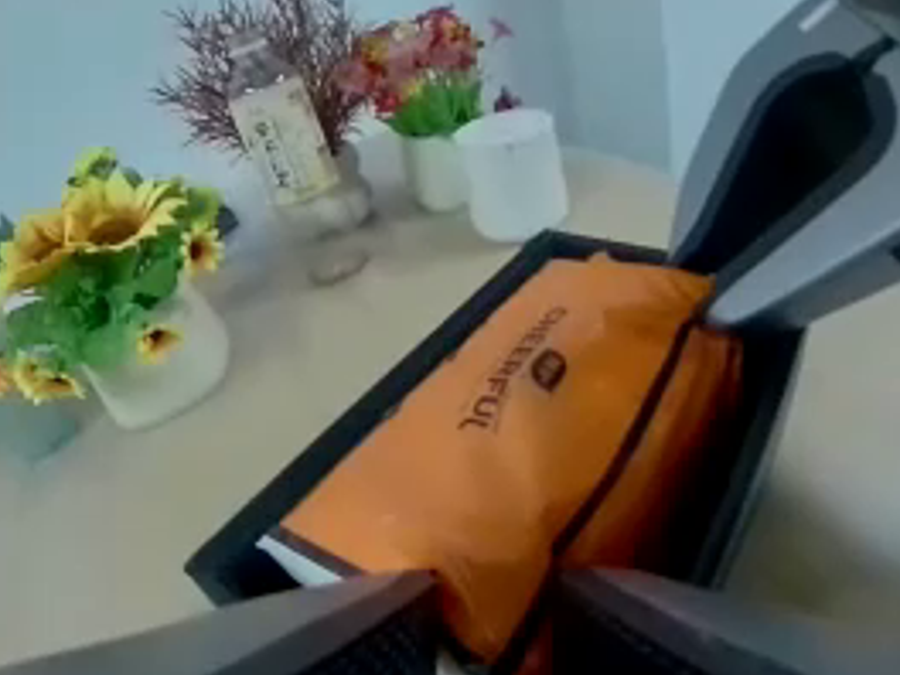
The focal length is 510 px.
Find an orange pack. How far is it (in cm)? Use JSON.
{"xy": [547, 448], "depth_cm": 12.1}
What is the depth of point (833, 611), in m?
0.17
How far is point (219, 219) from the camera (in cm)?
61.3
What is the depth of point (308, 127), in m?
0.38
